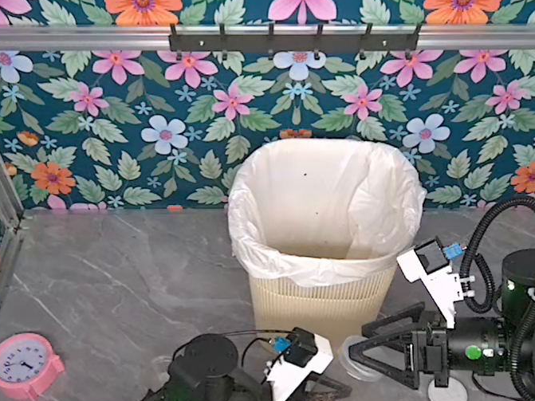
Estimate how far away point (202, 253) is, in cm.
116.3
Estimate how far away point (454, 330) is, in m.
0.603
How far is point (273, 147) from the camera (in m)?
0.906
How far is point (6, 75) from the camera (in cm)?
101.6
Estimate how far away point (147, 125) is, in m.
1.097
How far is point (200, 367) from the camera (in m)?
0.594
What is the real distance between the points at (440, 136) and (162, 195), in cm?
57.5
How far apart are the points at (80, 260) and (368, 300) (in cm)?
58.6
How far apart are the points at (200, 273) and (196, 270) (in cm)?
0.9
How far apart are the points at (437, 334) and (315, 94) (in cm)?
61.1
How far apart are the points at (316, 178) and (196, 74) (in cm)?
29.2
